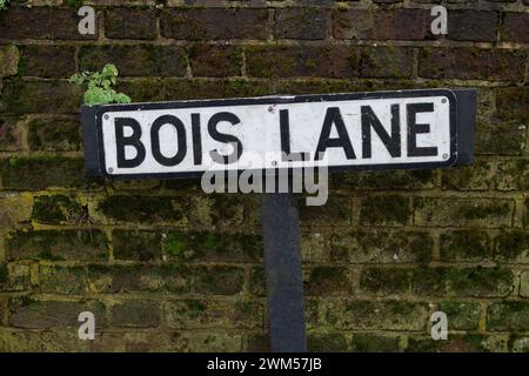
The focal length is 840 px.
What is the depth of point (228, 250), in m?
1.773
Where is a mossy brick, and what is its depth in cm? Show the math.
Position in the image: (301, 61)
Opposite edges: (246, 60), (356, 61)
Size in pixels = sqrt((356 - 246)^2 + (61 - 60)^2) = 110 px
True size: about 22.5 cm
Distance = focal length * true size / size in pixels = 840 * 22.5 / 110 = 171.8 cm
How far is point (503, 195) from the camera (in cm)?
174.3
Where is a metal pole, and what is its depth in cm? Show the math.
Position in the image: (283, 273)
Opposite edges: (278, 193), (289, 351)
Size in pixels = sqrt((289 - 278)^2 + (351 - 193)^2) = 158 px
True size: about 27.6 cm
Distance = focal length * true size / size in pixels = 840 * 27.6 / 158 = 146.7 cm
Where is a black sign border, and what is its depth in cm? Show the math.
Position in the image: (262, 99)
Opposite edges: (86, 138), (474, 109)
Size in pixels = sqrt((474 - 86)^2 + (138 - 109)^2) = 389 px
True size: about 67.3 cm
Distance = focal length * true size / size in pixels = 840 * 67.3 / 389 = 145.3 cm
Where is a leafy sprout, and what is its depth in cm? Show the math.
Position in the image: (100, 86)
Opposite edges: (71, 76), (129, 98)
Size in pixels = sqrt((129 - 71)^2 + (98 - 76)^2) = 62 px
True size: about 12.3 cm
Distance = focal length * true size / size in pixels = 840 * 12.3 / 62 = 166.6 cm
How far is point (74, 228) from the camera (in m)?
1.773
